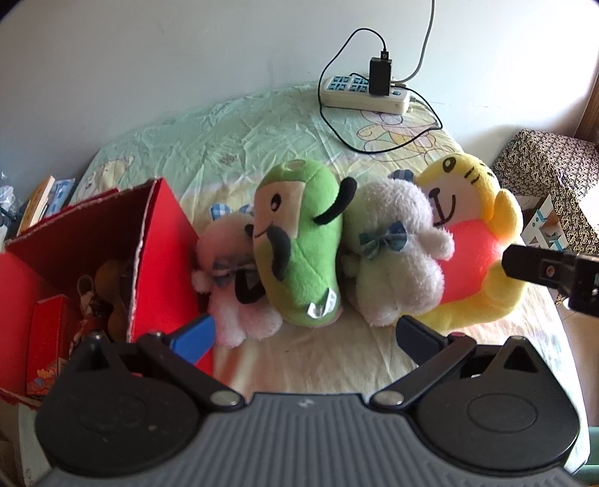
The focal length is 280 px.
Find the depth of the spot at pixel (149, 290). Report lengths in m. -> 0.164 m
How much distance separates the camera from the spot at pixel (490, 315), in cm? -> 18.5 cm
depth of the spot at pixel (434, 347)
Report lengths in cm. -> 9.8 cm
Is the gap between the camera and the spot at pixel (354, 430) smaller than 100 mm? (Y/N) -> Y
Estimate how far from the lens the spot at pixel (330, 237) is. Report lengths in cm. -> 20.4 cm
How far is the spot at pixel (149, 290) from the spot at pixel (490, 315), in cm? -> 25.5 cm
